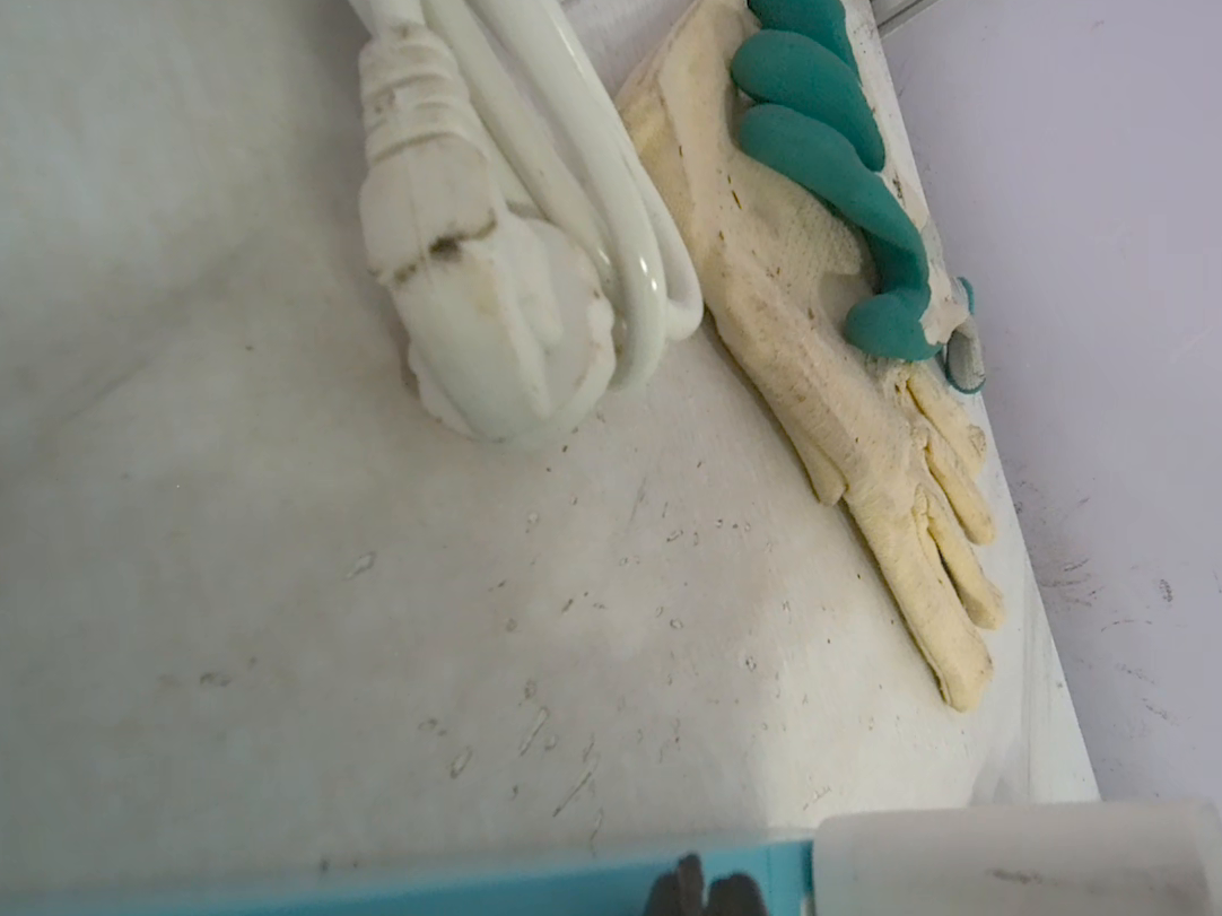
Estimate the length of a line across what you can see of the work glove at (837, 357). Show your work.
Physical span ≈ 23.8 cm
Edges: (667, 38), (981, 628)
Apparent span = √((981 - 667)² + (628 - 38)²) = 668 px
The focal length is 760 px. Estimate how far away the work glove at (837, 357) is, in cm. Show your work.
Distance from the camera = focal length × physical span / apparent span = 760 × 23.8 / 668 = 27.1 cm
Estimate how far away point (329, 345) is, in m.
0.116
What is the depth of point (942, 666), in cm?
28.0
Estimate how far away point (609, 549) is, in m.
0.157
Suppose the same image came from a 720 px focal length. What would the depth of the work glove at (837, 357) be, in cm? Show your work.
Distance from the camera = focal length × physical span / apparent span = 720 × 23.8 / 668 = 25.7 cm
